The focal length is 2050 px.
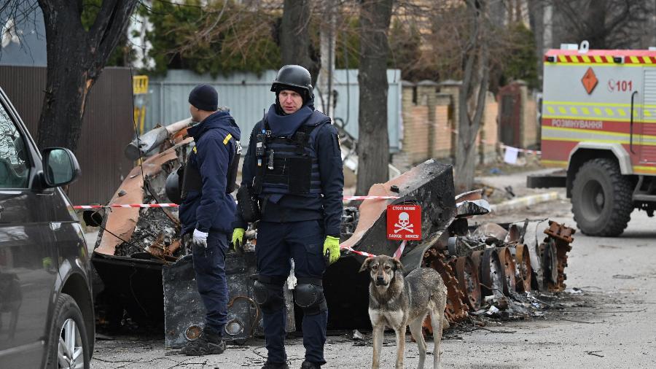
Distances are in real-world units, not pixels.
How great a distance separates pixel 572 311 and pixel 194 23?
22.3 meters

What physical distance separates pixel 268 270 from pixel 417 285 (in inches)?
60.1

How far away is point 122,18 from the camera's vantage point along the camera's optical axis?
62.2 ft

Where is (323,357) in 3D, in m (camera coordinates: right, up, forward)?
(-0.03, -1.14, 13.48)

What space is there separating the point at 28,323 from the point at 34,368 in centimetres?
26

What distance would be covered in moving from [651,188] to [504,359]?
1642cm

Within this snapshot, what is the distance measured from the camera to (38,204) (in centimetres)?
966

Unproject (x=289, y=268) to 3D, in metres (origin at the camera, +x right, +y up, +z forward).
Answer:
(-0.24, -0.52, 12.73)

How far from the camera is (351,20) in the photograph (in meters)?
37.2

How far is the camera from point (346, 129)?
51312 mm

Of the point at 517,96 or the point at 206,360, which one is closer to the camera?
the point at 206,360

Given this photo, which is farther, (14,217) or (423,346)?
(423,346)

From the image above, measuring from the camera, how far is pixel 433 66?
57656mm

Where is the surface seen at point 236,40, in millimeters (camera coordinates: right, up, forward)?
(-1395, 2195, 31250)

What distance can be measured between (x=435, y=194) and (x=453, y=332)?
4.49 ft

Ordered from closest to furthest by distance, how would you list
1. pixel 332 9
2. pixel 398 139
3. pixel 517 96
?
pixel 332 9 < pixel 398 139 < pixel 517 96

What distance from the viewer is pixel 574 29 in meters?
52.8

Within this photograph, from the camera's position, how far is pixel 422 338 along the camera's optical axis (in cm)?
1398

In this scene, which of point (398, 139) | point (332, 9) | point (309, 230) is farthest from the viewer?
point (398, 139)

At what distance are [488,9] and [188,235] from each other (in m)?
27.6

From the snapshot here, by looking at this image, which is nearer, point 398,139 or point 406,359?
point 406,359

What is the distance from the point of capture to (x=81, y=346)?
10602 millimetres

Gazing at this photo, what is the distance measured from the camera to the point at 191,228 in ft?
48.0
